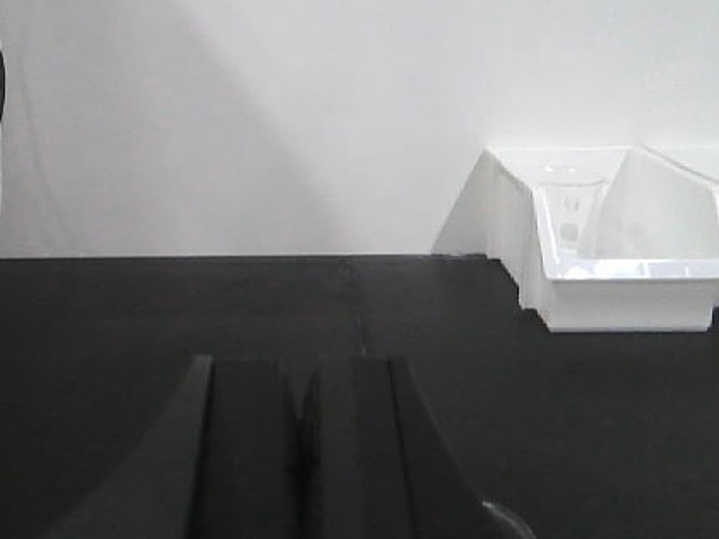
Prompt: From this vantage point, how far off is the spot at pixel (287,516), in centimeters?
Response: About 9 centimeters

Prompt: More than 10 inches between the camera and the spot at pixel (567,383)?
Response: Yes

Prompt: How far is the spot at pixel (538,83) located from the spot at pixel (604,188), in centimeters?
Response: About 12 centimeters

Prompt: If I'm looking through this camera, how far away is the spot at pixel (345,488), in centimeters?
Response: About 9 centimeters

